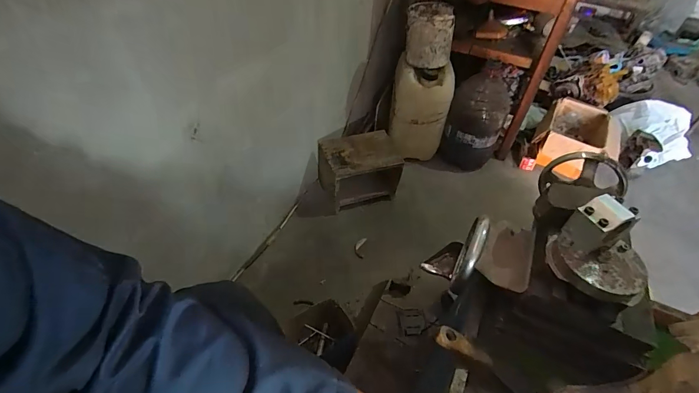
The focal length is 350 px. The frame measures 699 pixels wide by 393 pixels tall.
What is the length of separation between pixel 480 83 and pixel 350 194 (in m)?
0.69

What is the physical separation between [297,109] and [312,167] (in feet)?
1.75

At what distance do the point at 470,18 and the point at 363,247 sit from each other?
118.9 centimetres

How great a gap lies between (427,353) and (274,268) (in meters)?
0.62

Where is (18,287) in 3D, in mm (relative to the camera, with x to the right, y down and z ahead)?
(-222, 61, 239)

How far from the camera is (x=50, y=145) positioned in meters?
0.53

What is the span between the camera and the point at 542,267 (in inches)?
18.06

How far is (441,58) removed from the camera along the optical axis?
1.34m

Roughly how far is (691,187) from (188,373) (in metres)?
2.42

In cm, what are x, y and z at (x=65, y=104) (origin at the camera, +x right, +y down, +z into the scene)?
(-41.1, -13.3, 51.8)

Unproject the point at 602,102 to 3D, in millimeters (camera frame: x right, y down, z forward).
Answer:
(1299, -482, 1756)

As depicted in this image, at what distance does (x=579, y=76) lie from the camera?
178.1cm

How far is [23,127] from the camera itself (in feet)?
1.63

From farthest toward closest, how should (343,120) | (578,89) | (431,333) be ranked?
(578,89), (343,120), (431,333)

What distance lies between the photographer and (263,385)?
29.8 centimetres

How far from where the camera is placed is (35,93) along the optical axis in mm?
490

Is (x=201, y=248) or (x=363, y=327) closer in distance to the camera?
(x=363, y=327)

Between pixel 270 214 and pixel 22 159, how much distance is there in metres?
0.76

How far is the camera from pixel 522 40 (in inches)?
63.59

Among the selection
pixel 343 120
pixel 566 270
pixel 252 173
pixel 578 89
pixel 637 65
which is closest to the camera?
pixel 566 270

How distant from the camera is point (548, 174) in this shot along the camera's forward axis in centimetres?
63.3

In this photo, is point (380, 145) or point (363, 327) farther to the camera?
point (380, 145)

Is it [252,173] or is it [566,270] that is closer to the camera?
[566,270]
